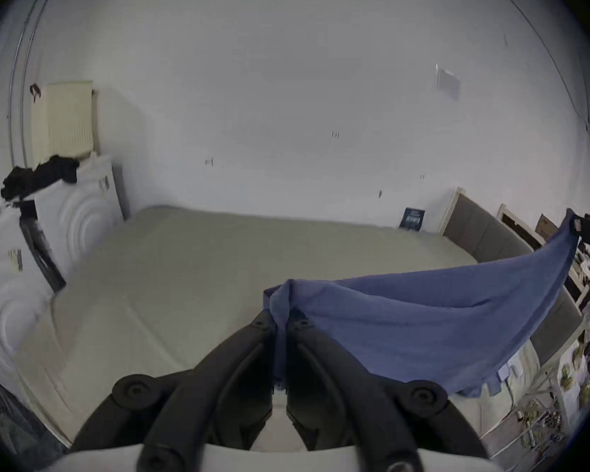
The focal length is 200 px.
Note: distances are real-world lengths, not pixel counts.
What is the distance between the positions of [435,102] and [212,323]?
1491mm

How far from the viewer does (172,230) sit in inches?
32.92

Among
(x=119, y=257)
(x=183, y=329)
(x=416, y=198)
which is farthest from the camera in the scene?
(x=416, y=198)

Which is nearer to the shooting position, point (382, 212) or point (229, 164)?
point (229, 164)

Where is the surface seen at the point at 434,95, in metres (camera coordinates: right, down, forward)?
(0.820, -0.793, 0.781)

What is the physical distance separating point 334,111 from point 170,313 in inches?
42.57

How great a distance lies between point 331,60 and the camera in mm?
709

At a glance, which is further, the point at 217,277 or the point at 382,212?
the point at 382,212

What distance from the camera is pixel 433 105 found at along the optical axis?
0.816m

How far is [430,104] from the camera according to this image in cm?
81.6

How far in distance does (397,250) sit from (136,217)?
1.407m

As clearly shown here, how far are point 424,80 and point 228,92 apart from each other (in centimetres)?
106.6

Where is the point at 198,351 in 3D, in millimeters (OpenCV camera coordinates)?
(-242, 299, 422)

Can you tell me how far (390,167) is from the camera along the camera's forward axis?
102.3 cm

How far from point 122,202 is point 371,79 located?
167.5cm

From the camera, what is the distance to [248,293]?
2.035ft

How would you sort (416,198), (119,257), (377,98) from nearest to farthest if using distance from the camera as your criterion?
(119,257) < (377,98) < (416,198)

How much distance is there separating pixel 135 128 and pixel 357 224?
1424 millimetres

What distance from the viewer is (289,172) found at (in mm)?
1010

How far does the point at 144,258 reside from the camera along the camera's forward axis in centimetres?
64.4

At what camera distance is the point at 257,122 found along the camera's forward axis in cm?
86.2

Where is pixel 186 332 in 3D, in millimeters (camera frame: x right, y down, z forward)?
(-291, 267, 457)

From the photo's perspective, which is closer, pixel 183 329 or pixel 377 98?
pixel 183 329
